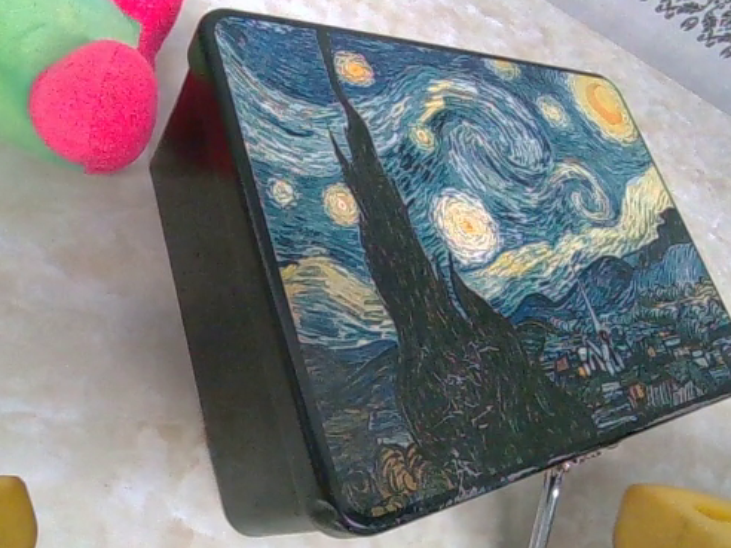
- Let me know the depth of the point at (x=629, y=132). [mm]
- 322 mm
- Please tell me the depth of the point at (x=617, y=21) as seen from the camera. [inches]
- 22.3 in
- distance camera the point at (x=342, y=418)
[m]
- 0.162 m
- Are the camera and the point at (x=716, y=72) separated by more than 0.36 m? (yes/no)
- yes
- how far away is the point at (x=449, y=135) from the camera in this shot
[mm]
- 239 mm
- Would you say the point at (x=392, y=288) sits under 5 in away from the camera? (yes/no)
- no
